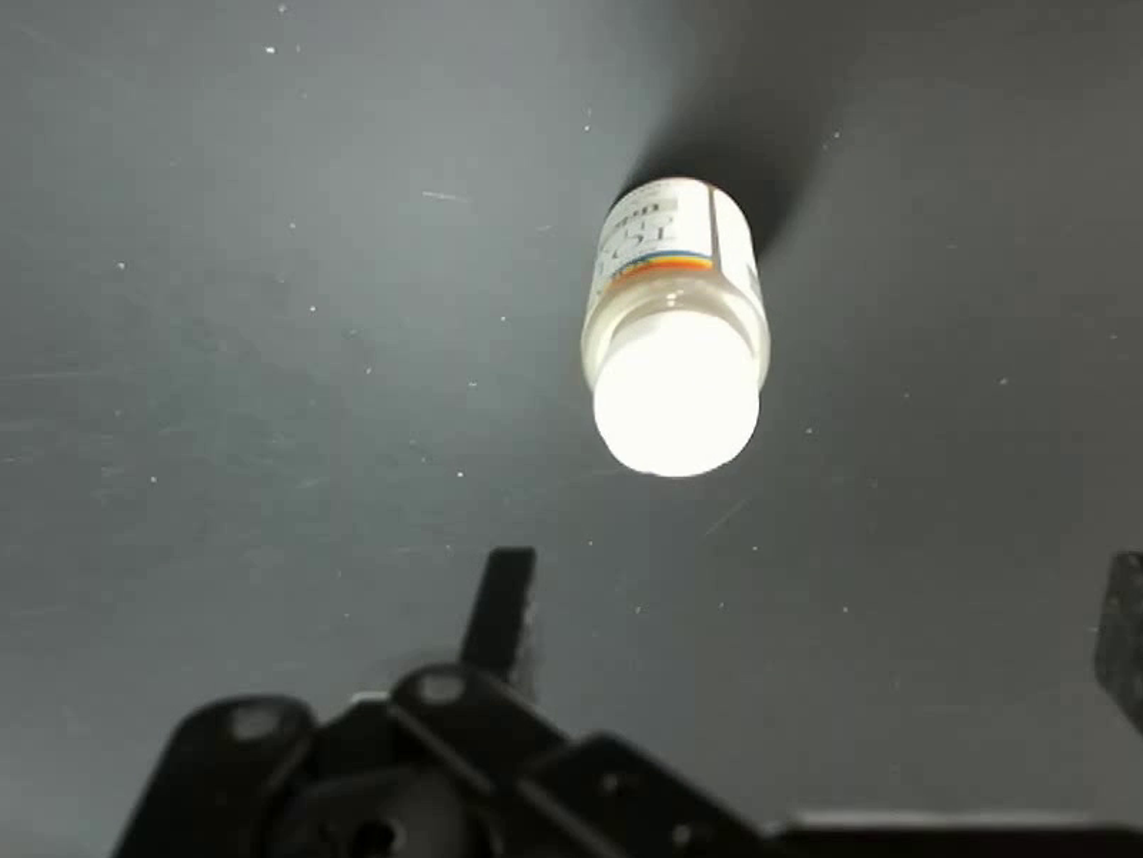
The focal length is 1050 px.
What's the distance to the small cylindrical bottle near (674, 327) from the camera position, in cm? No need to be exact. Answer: It's 26 cm away.
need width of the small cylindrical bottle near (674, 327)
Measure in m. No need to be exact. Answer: Something like 0.05 m.
